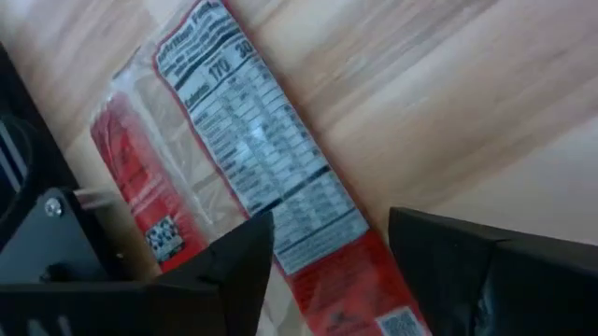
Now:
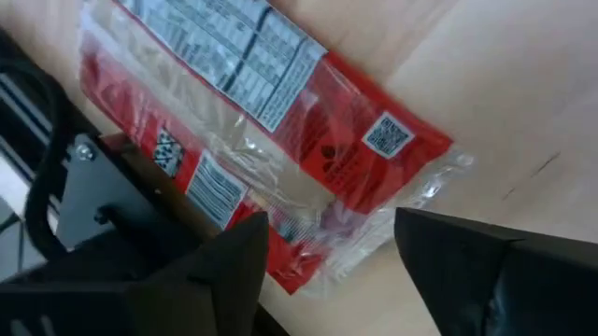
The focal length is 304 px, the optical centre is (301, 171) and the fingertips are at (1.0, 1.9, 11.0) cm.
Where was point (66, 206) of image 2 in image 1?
[6, 257]
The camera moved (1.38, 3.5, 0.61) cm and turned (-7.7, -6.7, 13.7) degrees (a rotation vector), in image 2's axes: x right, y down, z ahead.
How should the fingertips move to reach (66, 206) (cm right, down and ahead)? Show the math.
Same point in image 1: (6, 257)
Lens distortion: small
Corrected for the turn = (6, 257) rotated by (7.7, 6.7, -13.7) degrees = (97, 263)
Shift in y = 263 - 206 = 57 px
Pixels from centre = 263 - 171 = 92 px
Depth = (focal length * move down - pixels from centre * move ahead) / shift = (304 * 3.5 - 92 * 0.61) / 57 = (1064 - 56.12) / 57 = 1007.88 / 57 = 17.7 cm
Right of the camera: about -13.9 cm
Down from the camera: about 2.1 cm
From the fingertips = (right, down, depth) - fingertips = (-13.9, 2.1, 17.7) - (1.0, 1.9, 11.0) = (-14.9, 0.2, 6.7) cm
Between the fingers? no
